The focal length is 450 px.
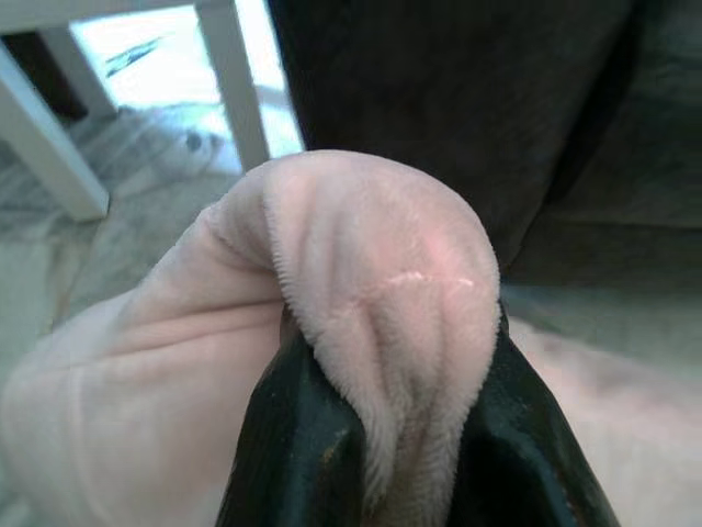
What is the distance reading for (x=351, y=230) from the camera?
0.064m

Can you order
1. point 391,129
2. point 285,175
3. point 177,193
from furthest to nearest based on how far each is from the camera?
point 177,193, point 391,129, point 285,175

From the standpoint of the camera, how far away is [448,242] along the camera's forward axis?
64 mm

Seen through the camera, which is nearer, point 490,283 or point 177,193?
point 490,283

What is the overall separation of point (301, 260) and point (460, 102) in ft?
0.943

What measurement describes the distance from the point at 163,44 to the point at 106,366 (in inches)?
44.46

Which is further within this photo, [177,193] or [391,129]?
[177,193]

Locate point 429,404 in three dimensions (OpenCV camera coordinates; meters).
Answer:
(0.010, 0.019, 0.058)

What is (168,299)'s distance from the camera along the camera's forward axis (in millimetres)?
114

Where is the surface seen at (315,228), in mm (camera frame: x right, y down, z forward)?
(-6, -5, 68)

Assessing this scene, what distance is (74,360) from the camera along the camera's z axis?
0.125m

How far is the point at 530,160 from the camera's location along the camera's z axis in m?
0.354

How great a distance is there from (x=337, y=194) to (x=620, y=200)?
358 mm

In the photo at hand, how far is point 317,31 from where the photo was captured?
0.280 meters

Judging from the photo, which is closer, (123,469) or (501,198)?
(123,469)

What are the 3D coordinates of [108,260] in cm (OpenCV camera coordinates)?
(-38.8, -0.3, 69.1)

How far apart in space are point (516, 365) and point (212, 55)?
60.2cm

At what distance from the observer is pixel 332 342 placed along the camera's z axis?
5.9 centimetres

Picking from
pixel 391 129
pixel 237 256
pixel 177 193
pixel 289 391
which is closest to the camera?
pixel 289 391

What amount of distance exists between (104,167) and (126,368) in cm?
82.8

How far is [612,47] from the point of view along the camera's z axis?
0.913ft

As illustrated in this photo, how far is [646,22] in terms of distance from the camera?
0.260 meters

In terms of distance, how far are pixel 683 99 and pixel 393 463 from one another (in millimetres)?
321
